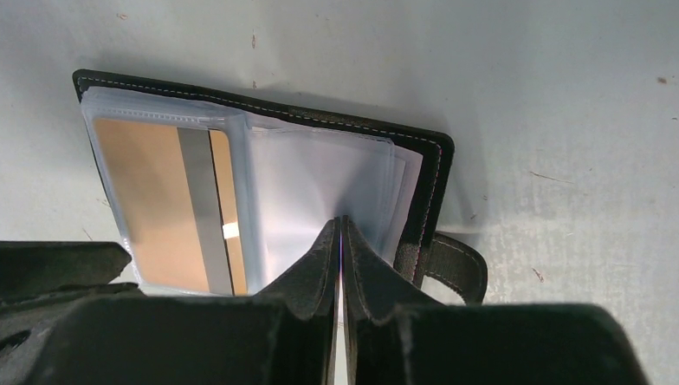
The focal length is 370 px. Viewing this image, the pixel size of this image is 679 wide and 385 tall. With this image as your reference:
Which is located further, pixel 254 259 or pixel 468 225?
pixel 254 259

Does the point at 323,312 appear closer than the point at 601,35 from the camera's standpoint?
Yes

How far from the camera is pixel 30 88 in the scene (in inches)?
7.04

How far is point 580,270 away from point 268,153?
0.120 metres

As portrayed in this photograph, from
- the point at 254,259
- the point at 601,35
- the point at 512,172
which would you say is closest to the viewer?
the point at 601,35

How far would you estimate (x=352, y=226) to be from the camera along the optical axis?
0.133 meters

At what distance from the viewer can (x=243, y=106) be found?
13.8 centimetres

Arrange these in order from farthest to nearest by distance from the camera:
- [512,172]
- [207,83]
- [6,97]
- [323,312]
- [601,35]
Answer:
[6,97], [207,83], [512,172], [601,35], [323,312]

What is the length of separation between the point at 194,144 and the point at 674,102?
0.148 m

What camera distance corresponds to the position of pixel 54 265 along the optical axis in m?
0.148

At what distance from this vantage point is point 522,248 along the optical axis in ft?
0.436

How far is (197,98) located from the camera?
0.467 feet

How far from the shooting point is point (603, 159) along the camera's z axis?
109 millimetres

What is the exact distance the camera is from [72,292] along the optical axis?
13.9 centimetres

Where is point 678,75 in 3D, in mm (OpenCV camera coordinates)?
(87, -30, 93)

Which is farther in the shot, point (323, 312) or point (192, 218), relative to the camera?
point (192, 218)

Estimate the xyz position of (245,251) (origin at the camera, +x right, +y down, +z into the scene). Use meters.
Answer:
(-0.041, 0.026, 0.163)

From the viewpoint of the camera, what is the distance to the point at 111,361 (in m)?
0.030

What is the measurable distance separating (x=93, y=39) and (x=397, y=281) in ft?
0.507

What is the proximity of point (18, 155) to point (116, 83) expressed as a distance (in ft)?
0.360

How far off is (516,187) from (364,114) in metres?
0.057

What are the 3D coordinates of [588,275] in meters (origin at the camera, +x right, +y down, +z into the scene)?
(0.088, 0.029, 0.129)

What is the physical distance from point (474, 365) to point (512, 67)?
0.098 m
